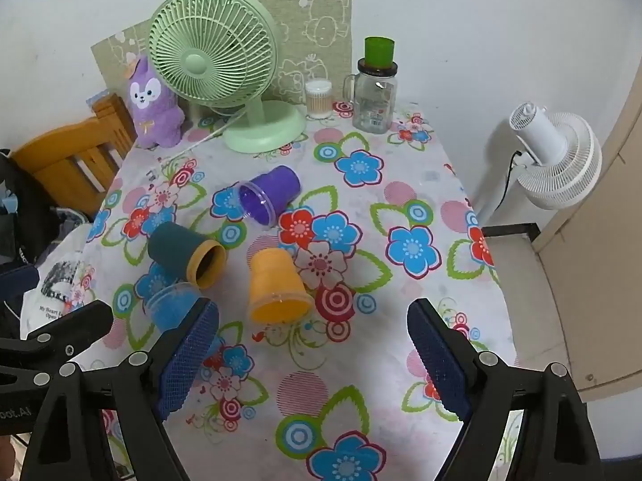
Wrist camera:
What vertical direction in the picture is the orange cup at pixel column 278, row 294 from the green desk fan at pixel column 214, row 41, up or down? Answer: Down
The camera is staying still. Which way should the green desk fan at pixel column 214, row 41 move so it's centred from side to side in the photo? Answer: Right
